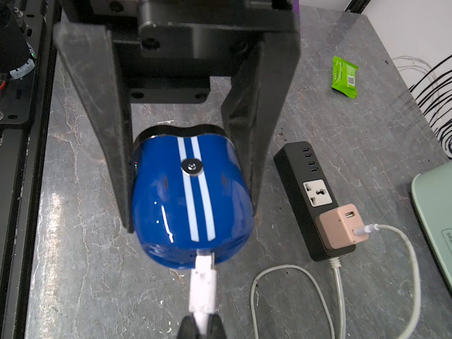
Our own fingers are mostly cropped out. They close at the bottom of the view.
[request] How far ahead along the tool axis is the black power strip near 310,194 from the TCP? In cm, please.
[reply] 22.5 centimeters
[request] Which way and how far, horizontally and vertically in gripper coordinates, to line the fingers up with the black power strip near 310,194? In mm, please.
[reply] 148 millimeters right / 57 millimeters down
